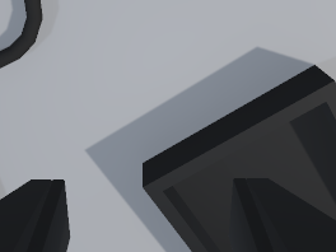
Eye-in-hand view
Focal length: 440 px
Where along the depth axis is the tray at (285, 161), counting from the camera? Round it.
Estimated at 22 cm.
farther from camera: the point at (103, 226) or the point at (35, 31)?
The point at (103, 226).
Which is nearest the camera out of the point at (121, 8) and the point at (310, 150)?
Looks like the point at (121, 8).
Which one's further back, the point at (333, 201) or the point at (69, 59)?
The point at (333, 201) is the farther one.
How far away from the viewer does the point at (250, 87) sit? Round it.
Approximately 20 cm.
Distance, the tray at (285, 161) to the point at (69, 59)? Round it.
It's about 11 cm.
